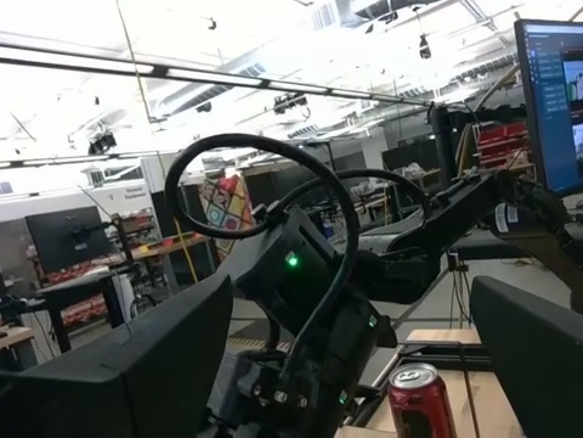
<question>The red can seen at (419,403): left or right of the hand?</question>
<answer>The answer is right.</answer>
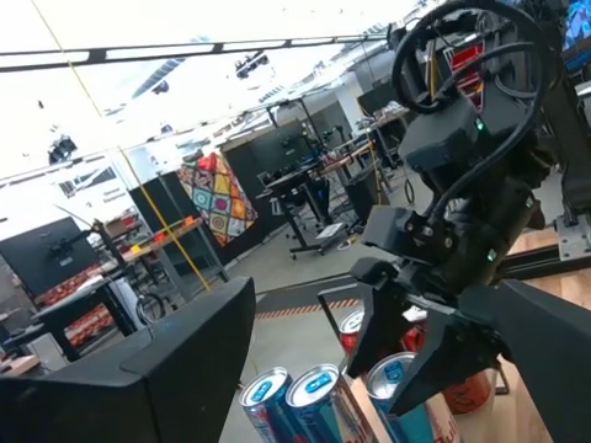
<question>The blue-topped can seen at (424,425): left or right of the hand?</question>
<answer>The answer is right.</answer>
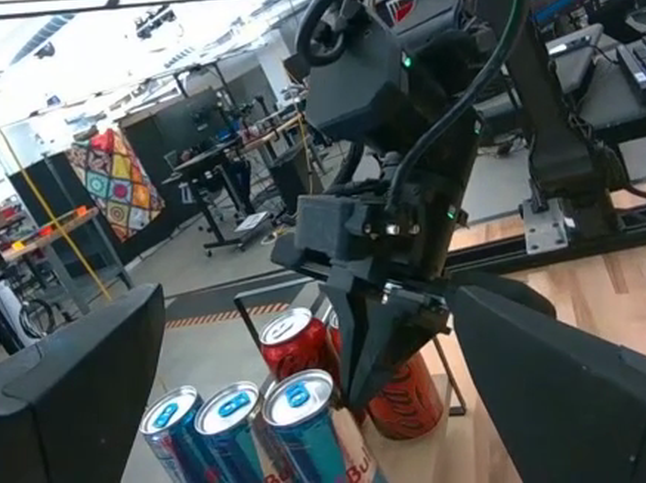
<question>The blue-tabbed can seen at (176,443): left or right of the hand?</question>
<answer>The answer is left.</answer>
